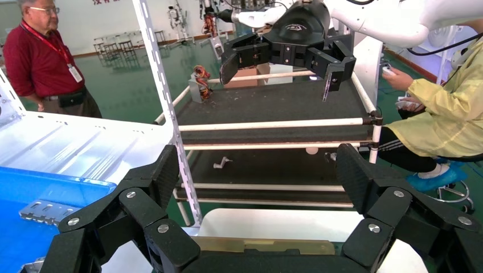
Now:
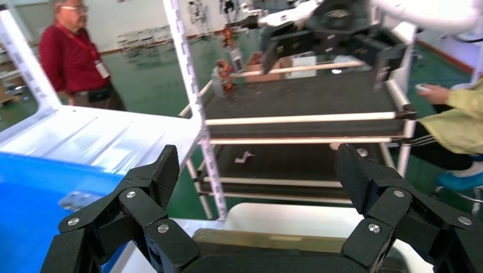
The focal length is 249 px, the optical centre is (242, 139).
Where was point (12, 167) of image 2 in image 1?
out of view
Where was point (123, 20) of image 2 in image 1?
[99, 22]
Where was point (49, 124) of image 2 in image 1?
[12, 131]
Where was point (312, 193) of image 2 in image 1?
[289, 197]
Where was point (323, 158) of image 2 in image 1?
[297, 163]
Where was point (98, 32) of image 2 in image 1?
[72, 34]
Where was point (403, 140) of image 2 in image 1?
[372, 144]
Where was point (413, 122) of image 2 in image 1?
[380, 127]
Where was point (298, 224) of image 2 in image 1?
[272, 228]
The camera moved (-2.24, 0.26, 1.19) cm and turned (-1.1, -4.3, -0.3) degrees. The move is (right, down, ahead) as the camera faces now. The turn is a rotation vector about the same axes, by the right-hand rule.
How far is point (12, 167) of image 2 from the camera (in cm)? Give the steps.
Match in image 1: out of view, so can't triangulate
Estimated depth ≈ 47.3 cm
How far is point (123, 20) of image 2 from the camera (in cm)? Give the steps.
Match in image 1: (99, 22)
Lens distortion: small
With the camera's turn undone = (99, 22) rotated by (1.1, 4.3, 0.3) degrees = (122, 20)
Shift in x = 122 − 123 = -1 px, too small to triangulate
Estimated depth ≈ 475.6 cm
